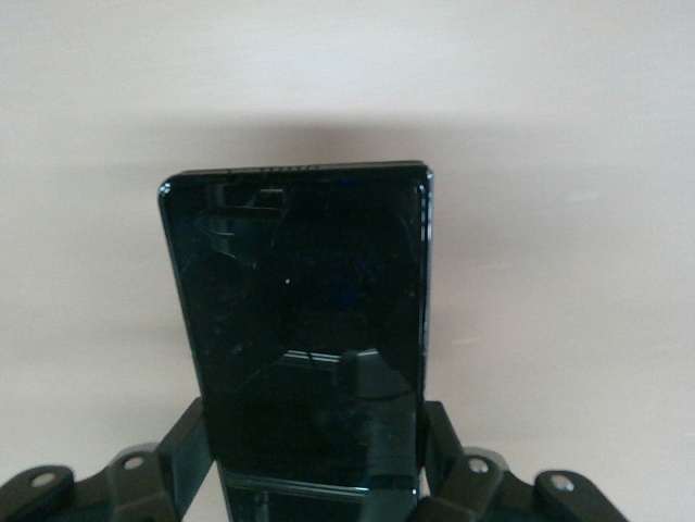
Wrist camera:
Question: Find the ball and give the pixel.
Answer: no ball visible

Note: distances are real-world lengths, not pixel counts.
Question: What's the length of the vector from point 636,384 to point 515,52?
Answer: 194 mm

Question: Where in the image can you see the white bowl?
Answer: not in frame

